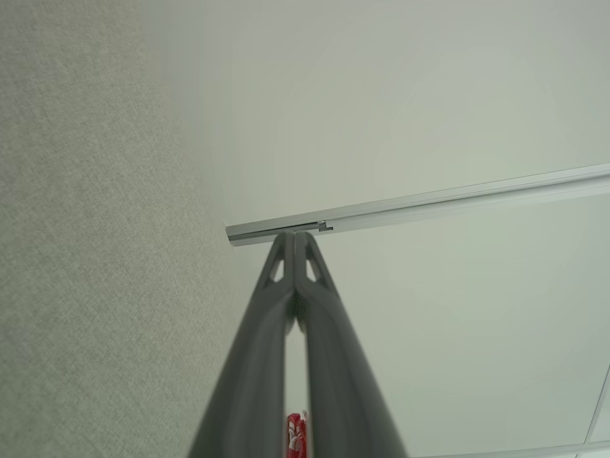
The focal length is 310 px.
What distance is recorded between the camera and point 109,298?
0.676 ft

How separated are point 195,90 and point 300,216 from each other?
14.12 inches

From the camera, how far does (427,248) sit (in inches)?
30.61

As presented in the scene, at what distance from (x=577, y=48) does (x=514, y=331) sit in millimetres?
715

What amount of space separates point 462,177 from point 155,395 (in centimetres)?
69.0

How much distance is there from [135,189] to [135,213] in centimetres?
2.1

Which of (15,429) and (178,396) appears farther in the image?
(178,396)

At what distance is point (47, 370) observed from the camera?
0.523 ft

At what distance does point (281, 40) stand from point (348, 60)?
0.440ft

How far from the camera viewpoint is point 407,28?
560 millimetres

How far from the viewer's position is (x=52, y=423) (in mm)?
157

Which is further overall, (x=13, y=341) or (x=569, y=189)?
(x=569, y=189)

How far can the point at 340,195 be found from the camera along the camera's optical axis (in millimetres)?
720

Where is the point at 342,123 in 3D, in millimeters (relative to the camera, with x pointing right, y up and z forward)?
(79, 223, 646)

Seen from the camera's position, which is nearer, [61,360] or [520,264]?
[61,360]

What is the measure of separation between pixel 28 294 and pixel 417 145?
0.667 metres

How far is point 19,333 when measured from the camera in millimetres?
149

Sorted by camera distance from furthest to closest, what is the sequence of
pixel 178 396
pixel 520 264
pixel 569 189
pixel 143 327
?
pixel 520 264, pixel 569 189, pixel 178 396, pixel 143 327

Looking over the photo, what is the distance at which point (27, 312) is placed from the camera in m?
0.154

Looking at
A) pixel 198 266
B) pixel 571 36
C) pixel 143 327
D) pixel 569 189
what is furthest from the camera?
pixel 569 189

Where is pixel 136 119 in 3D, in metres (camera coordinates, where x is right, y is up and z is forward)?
(-0.150, 0.098, 0.271)

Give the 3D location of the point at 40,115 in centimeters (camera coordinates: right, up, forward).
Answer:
(-15.8, 6.8, 17.7)

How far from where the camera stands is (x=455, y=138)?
0.648m
